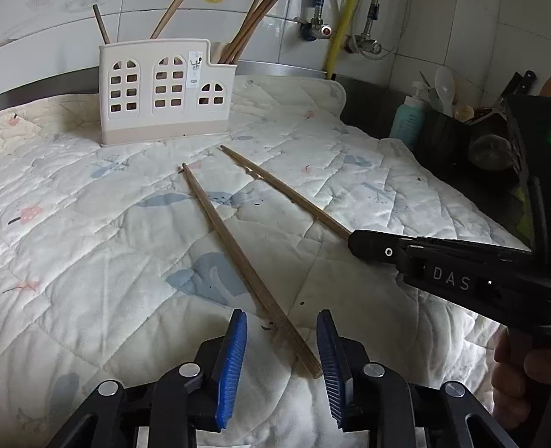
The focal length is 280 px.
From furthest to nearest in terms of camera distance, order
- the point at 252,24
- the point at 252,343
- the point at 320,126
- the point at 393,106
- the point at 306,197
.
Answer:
the point at 393,106, the point at 320,126, the point at 252,24, the point at 306,197, the point at 252,343

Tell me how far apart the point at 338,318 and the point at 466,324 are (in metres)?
0.11

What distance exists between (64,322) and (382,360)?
170mm

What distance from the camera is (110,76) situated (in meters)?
0.27

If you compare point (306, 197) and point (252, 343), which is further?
point (306, 197)

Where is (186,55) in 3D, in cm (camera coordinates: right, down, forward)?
(-11.5, -22.1, 29.5)

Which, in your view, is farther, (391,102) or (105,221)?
(391,102)

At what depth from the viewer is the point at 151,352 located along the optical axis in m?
0.11

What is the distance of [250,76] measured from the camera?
485 millimetres

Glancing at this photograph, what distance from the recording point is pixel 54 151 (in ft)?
0.95

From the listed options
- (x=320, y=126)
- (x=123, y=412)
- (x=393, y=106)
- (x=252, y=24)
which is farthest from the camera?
(x=393, y=106)

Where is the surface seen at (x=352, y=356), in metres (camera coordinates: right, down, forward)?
(0.026, 0.044, 0.081)

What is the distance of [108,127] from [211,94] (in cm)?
15.0

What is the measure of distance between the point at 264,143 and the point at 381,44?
49.2cm

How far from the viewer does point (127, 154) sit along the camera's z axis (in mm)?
291

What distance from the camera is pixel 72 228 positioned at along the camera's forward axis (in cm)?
16.9

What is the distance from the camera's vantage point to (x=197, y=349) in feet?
0.37

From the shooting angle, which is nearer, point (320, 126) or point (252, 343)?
point (252, 343)

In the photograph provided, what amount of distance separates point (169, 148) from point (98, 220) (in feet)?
0.53

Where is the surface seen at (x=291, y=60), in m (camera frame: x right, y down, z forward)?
(0.033, -0.360, 0.525)

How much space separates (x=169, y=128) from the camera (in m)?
0.34

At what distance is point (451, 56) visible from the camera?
45.6cm

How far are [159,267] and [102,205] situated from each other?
98mm
